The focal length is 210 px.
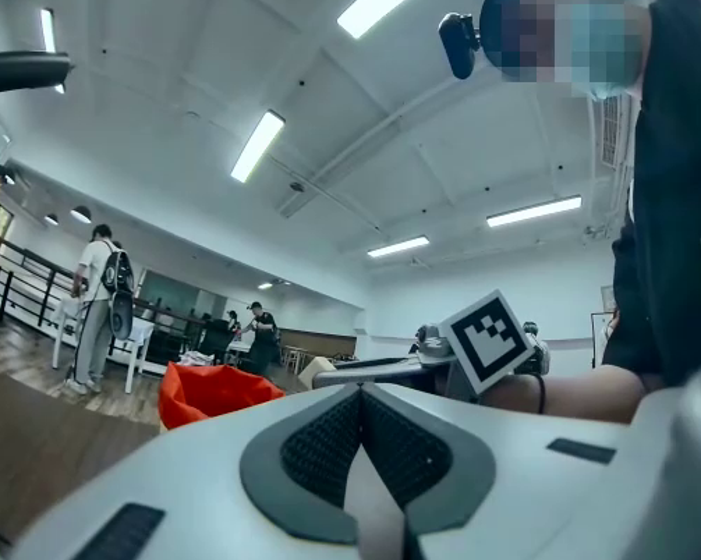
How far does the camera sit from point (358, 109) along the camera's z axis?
2.09 metres

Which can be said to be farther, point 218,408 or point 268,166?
point 268,166

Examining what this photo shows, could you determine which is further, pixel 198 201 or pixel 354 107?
pixel 198 201

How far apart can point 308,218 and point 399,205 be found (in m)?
1.81

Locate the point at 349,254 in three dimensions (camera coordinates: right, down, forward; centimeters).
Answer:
(-3.3, -60.1, 484.4)

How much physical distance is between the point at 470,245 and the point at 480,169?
61.38 inches

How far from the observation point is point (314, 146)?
2.67 metres

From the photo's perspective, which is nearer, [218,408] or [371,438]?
[371,438]

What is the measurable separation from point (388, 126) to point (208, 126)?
255.7 centimetres

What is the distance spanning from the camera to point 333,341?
5.30 metres

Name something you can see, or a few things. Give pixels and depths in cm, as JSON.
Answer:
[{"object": "container", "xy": [205, 390], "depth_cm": 27.6}]

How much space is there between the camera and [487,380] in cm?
13.8

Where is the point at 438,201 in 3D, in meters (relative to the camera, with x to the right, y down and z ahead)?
(1.418, -1.278, 3.136)

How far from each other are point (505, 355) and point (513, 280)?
4.08 m

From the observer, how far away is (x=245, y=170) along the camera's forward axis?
2.23 metres

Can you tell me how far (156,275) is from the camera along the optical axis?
151.92 inches

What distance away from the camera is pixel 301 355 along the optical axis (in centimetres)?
542.9

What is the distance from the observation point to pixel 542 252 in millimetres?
2887
